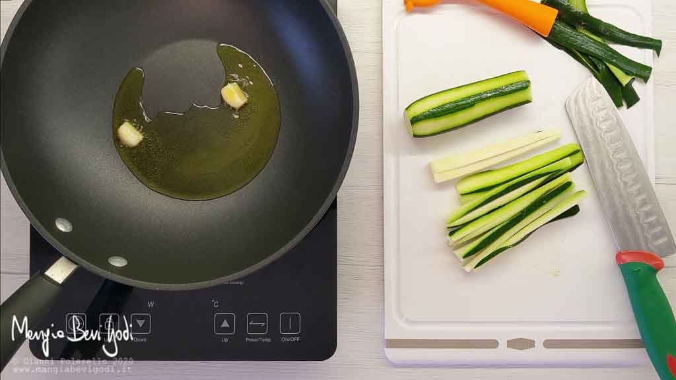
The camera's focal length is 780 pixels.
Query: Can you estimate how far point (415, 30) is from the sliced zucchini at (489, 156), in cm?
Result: 13.1 cm
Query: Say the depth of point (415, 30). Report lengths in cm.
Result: 70.4 cm
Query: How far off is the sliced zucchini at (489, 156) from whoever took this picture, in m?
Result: 0.693 m
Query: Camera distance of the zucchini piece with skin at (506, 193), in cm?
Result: 69.9 cm
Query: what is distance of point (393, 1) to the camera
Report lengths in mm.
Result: 704 mm
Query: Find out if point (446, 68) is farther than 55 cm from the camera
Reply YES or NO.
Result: YES
